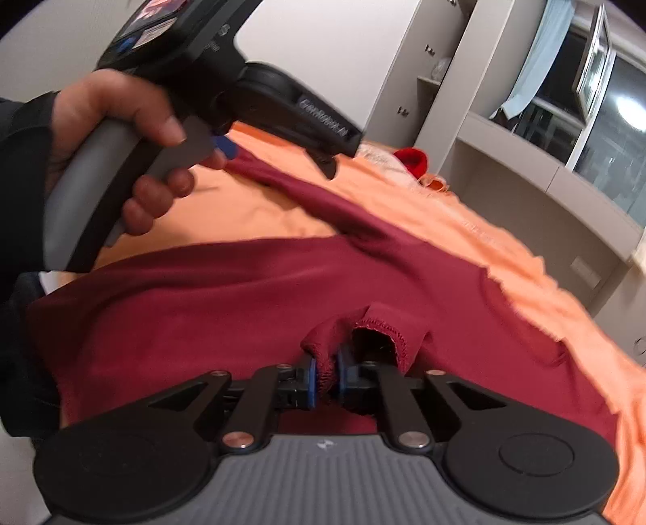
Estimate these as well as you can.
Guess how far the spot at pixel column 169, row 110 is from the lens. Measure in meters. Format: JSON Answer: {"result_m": 0.107}
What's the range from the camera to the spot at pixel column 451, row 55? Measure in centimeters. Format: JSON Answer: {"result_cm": 175.1}
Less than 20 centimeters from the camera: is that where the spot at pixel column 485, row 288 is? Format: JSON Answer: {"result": false}
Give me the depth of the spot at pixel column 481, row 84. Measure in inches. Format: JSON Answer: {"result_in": 57.3}
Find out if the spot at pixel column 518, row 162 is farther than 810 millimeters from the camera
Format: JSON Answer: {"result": true}
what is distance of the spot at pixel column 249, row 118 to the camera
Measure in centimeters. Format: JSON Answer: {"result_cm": 15.6}
